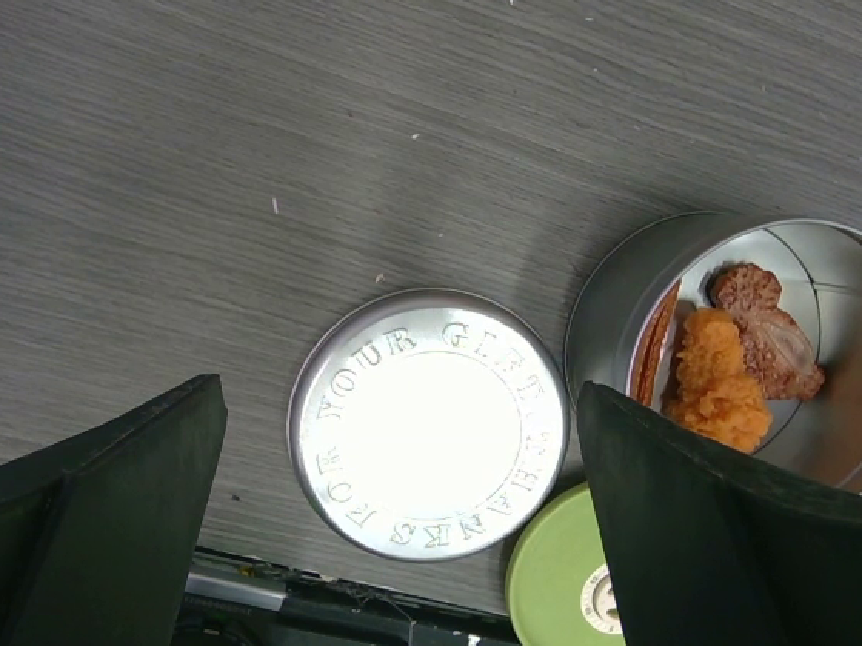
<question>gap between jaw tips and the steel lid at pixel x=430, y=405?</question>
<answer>0.127 meters</answer>
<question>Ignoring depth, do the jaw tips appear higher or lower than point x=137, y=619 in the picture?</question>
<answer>higher</answer>
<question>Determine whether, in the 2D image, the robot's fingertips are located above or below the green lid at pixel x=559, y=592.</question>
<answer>above</answer>
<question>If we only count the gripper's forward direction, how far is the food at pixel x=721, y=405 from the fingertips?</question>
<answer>0.062 meters</answer>
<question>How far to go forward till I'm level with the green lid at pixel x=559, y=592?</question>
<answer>0.005 meters</answer>
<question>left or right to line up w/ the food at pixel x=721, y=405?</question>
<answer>right</answer>
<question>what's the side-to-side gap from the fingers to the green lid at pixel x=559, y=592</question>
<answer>0.079 meters right</answer>
